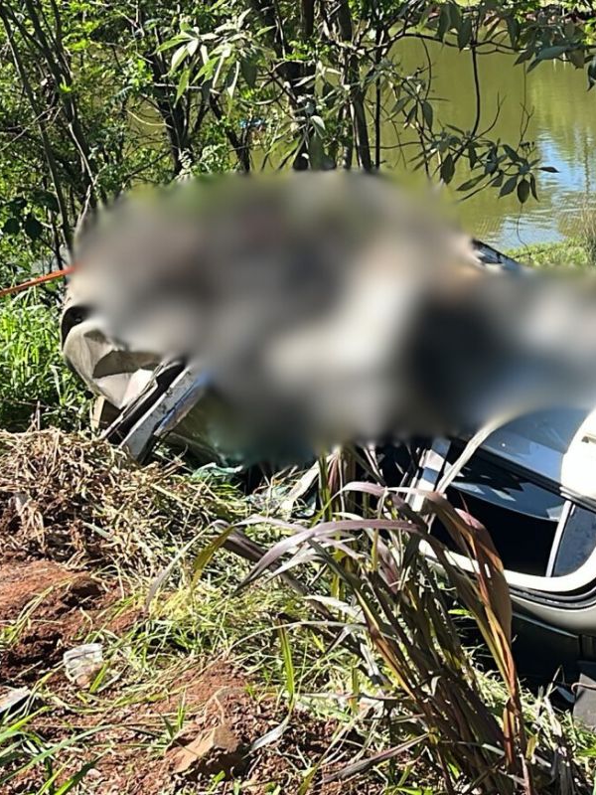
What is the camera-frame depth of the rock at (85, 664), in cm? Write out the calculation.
Edges: (83, 644), (83, 685)
True size across the line of sight ≈ 10.5 cm
Size in pixels = 685 − 644 = 41 px
Focal length ≈ 1160 px
Depth = focal length × true size / size in pixels = 1160 × 10.5 / 41 = 297.1 cm
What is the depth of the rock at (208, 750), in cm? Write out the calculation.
Edges: (171, 771), (241, 740)
True size across the line of sight ≈ 16.2 cm
Size in pixels = √((241 − 171)² + (771 − 740)²) = 77 px
Depth = focal length × true size / size in pixels = 1160 × 16.2 / 77 = 244.1 cm
